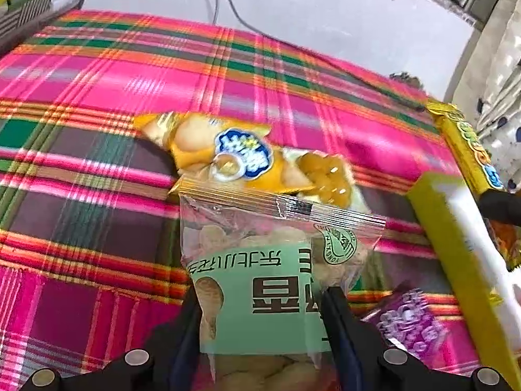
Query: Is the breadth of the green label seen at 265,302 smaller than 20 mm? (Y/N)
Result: N
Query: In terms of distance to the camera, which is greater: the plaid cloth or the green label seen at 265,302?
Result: the plaid cloth
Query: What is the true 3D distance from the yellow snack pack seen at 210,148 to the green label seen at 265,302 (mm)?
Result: approximately 122 mm
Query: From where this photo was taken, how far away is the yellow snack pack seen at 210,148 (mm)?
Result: approximately 191 mm
